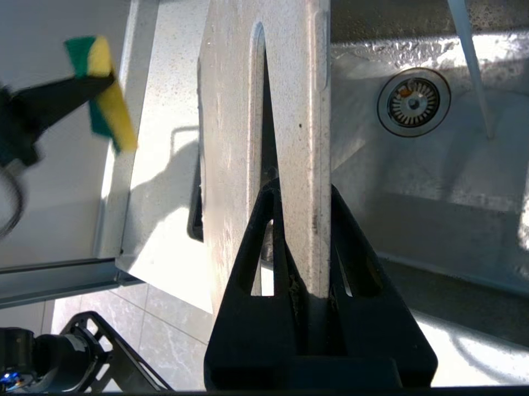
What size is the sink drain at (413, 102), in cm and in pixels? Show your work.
Real size: about 11.1 cm
Edges: (378, 102), (449, 102)
Size in the image = 449 - 378 = 71 px
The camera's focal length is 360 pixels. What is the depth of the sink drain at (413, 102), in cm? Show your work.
Distance from the camera = focal length * real size / size in the image = 360 * 11.1 / 71 = 56.3 cm
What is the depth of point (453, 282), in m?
0.52
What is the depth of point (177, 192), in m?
0.59
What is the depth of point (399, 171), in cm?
59.3
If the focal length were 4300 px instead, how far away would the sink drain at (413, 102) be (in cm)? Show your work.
Distance from the camera = focal length * real size / size in the image = 4300 * 11.1 / 71 = 672.3 cm
